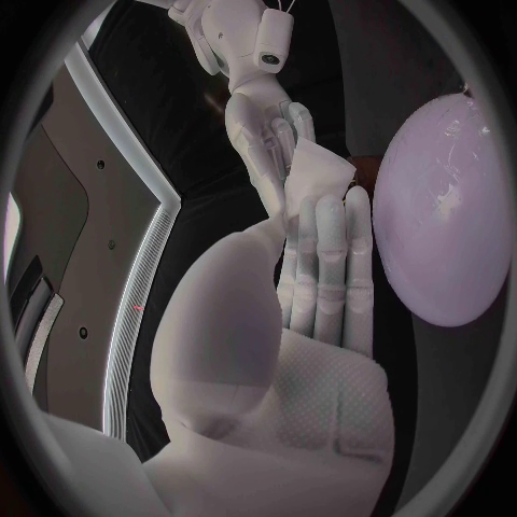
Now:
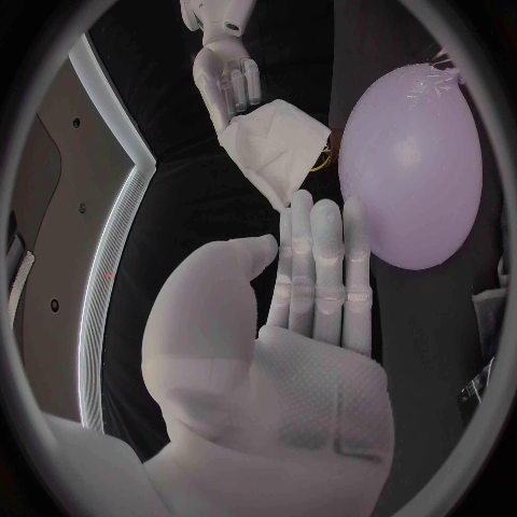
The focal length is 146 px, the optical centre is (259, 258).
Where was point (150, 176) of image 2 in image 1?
[176, 212]
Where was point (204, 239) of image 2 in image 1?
hidden
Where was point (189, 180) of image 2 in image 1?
[213, 216]
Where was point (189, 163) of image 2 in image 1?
[212, 199]
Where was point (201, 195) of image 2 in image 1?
[227, 231]
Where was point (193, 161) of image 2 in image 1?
[216, 196]
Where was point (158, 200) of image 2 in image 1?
[185, 236]
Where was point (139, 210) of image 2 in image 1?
[167, 245]
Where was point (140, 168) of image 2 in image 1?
[166, 206]
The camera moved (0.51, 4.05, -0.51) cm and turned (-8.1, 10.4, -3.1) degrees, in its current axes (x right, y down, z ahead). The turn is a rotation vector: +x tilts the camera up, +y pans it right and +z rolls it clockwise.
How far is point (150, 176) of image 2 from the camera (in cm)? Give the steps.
Match in image 1: (176, 212)
Lens distortion: too large to triangulate
Depth ≈ 123.3 cm
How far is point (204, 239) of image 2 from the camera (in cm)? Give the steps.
Match in image 1: hidden, so can't triangulate
Depth ≈ 80.3 cm
